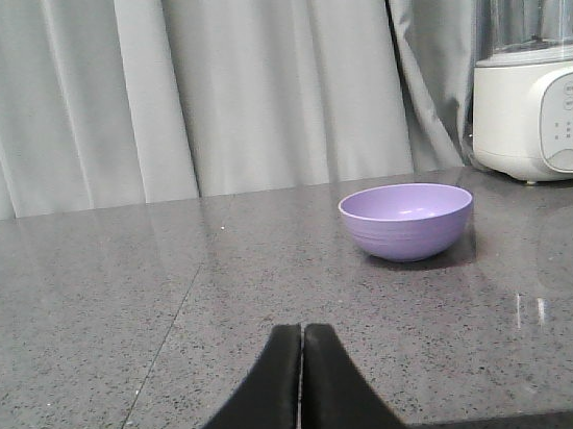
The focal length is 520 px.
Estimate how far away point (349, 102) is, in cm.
89.2
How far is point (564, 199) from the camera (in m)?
0.672
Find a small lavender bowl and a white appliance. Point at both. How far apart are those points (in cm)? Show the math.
Small lavender bowl: at (402, 223), depth ~ 47.4 cm
White appliance: at (555, 87), depth ~ 67.0 cm
Difference across the image ~ 29.0 cm
Depth difference = 67.0 - 47.4 = 19.6 cm
Distance = sqrt(difference across the image**2 + depth difference**2) = sqrt(29.0**2 + 19.6**2) = 35.0 cm
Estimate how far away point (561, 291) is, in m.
0.435
